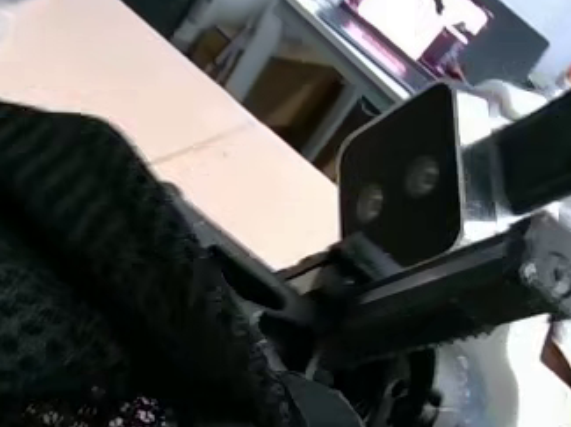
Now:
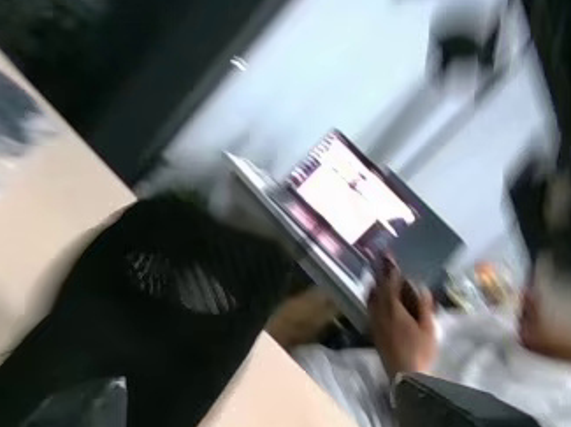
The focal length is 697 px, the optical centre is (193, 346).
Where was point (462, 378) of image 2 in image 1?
hidden
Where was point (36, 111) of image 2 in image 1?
out of view
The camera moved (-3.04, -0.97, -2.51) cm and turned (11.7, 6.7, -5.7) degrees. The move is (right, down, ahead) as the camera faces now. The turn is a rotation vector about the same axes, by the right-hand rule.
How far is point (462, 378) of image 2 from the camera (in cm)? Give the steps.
Same point in image 1: hidden, so can't triangulate
Estimated depth ≈ 98.4 cm
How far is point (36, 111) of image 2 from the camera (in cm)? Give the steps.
Same point in image 1: out of view, so can't triangulate
Estimated depth ≈ 64.1 cm
